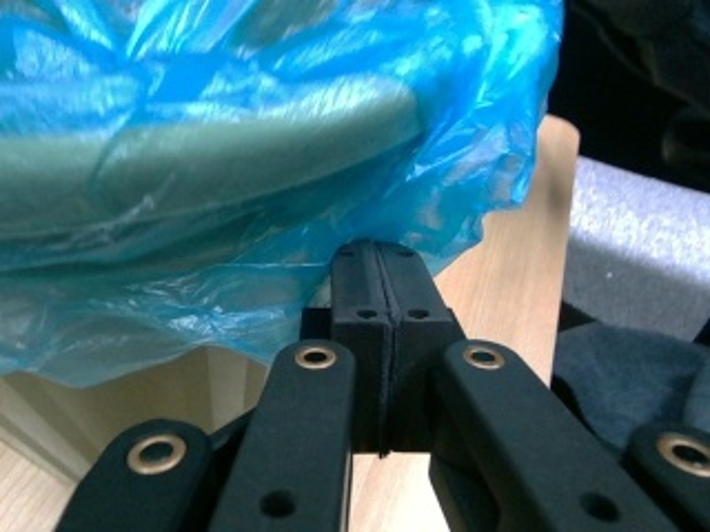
I need to know if point (464, 324) is closer than 40 centimetres to the camera. (Y/N) Y
Depth of point (371, 240) from the viewer? Point (371, 240) sits about 12.1 centimetres away.
Check whether point (633, 145) lies at a greater depth than point (542, 233). (Y/N) Y
How far from the camera would you say point (560, 196) is? Close to 41.0 centimetres.
